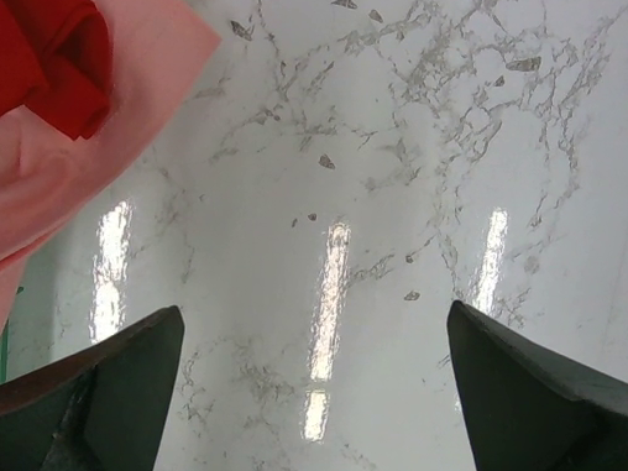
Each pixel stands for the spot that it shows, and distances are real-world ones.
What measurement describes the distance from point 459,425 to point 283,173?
21.9 centimetres

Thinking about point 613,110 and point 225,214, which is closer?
point 225,214

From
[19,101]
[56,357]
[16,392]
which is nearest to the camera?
[16,392]

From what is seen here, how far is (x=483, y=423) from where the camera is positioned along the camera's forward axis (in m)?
0.116

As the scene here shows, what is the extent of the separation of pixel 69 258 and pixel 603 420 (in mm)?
264

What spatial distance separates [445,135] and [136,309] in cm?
21.6

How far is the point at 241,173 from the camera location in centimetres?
28.3

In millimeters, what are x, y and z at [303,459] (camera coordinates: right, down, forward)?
(-7, 149, 314)

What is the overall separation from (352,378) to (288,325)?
5.8cm

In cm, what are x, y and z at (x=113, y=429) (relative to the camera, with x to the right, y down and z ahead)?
(-4.2, 4.0, 9.9)

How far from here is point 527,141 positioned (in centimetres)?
32.5

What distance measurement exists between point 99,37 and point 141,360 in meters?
0.117

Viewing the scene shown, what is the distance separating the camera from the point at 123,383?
0.104 meters

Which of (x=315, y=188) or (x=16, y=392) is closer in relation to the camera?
(x=16, y=392)

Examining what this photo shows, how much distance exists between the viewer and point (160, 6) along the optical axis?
0.180 meters

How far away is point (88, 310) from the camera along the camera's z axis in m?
0.270

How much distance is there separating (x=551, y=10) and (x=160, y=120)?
274mm

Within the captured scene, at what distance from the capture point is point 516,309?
340 mm

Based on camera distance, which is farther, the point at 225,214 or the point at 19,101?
the point at 225,214

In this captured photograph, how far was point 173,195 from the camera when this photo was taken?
0.901 ft

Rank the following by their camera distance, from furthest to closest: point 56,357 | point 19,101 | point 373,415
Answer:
point 373,415 → point 56,357 → point 19,101

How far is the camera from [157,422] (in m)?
0.125

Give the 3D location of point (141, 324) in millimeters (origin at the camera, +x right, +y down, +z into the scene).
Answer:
(-45, 23, 126)
